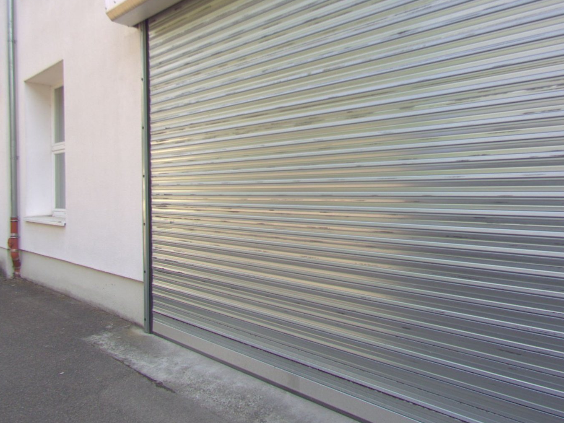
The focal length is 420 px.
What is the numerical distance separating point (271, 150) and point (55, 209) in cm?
579

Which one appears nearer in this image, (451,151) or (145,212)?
(451,151)

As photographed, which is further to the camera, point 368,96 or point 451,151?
point 368,96

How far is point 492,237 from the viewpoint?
211 cm

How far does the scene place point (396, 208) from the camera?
2.50m

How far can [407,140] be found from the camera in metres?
2.43

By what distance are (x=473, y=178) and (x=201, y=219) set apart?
236 centimetres

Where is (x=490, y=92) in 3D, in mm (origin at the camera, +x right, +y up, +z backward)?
(1065, 594, -2085)

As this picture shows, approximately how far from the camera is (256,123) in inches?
128

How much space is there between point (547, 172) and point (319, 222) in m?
1.38

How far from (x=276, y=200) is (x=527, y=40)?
186cm

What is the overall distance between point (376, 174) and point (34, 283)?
683 cm

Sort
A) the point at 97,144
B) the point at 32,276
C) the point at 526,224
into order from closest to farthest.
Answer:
the point at 526,224, the point at 97,144, the point at 32,276

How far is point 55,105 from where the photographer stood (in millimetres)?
7362

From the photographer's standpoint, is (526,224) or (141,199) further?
(141,199)

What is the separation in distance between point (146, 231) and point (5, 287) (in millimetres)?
3999

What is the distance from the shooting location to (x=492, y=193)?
2111mm

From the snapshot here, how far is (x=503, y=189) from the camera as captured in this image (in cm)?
209

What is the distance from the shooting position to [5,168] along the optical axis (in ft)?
24.4

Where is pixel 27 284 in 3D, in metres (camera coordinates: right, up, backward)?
(-4.24, -1.17, -7.15)

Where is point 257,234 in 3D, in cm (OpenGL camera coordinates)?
(-19, -17, -327)

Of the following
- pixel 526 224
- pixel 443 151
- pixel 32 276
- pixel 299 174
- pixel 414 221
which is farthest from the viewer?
pixel 32 276

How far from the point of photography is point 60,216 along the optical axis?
7.25 m
